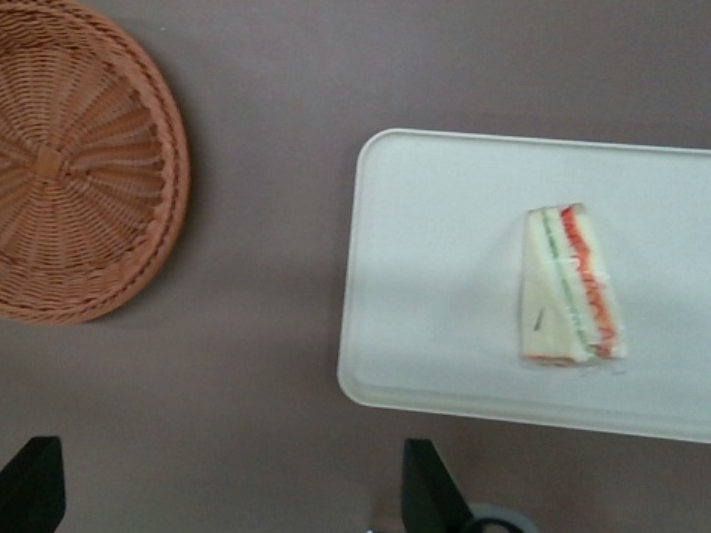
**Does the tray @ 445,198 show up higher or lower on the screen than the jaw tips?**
Higher.

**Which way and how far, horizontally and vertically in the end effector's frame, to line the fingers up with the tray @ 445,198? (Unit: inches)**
Right 6.5 in / up 1.8 in.

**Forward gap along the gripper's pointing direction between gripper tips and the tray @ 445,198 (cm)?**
37.7 cm.

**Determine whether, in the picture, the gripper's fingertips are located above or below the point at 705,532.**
Above.

